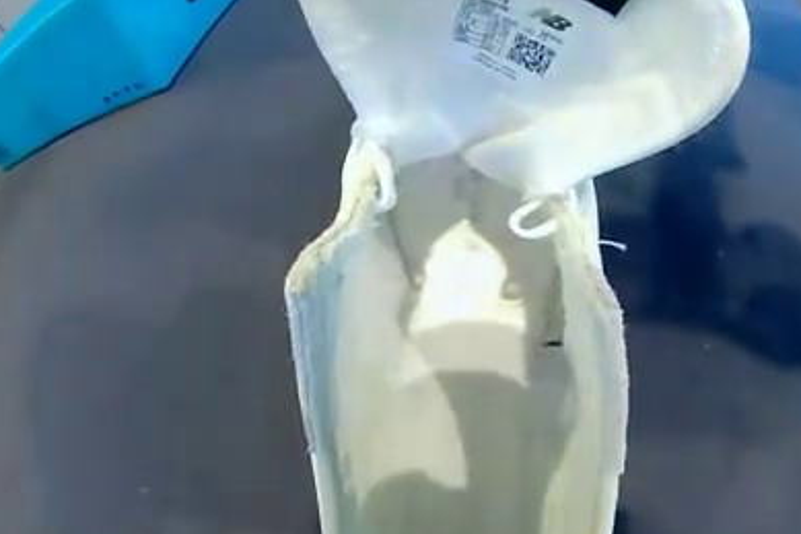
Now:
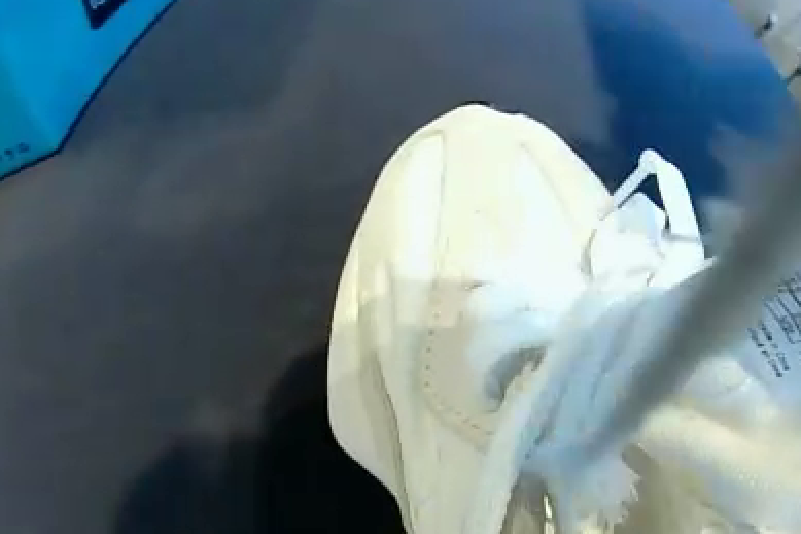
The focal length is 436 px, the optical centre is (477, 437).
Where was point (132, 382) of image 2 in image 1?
[219, 224]
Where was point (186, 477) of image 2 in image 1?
[245, 281]
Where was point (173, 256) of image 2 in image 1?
[259, 147]
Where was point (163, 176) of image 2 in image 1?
[255, 100]
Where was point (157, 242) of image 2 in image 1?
[248, 139]
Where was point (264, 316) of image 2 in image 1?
[319, 180]
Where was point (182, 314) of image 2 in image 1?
[261, 181]
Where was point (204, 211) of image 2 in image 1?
[284, 119]
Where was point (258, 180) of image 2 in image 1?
[324, 99]
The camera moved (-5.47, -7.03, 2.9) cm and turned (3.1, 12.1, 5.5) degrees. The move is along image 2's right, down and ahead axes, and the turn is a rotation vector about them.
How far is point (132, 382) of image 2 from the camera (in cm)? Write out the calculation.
Match in image 1: (219, 224)
Lens distortion: too large to triangulate
Estimated depth ≈ 12.9 cm
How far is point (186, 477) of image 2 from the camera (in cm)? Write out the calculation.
Match in image 1: (245, 281)
Lens distortion: too large to triangulate
Estimated depth ≈ 13.2 cm
